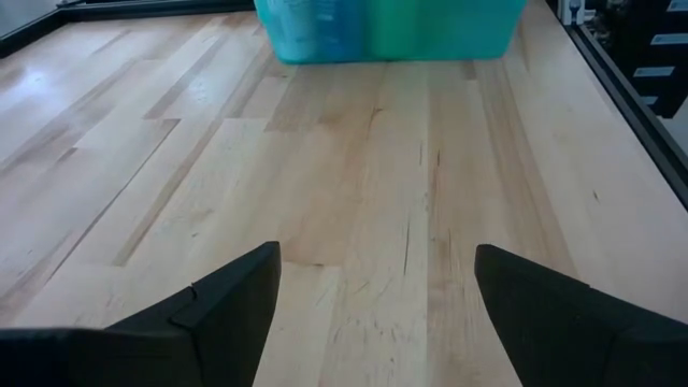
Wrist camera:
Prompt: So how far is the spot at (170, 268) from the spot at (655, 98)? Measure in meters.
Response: 0.653 meters.

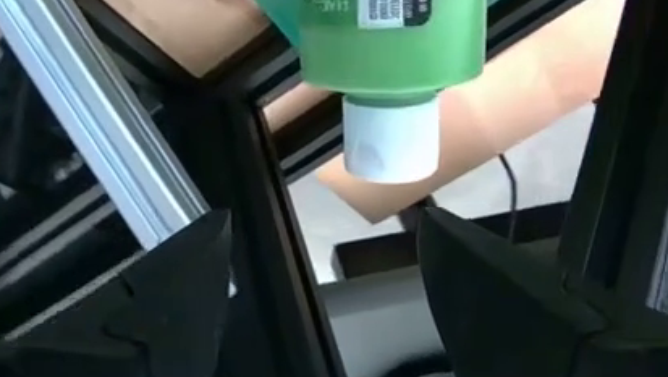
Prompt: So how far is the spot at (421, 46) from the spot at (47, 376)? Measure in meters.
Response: 0.114 meters.

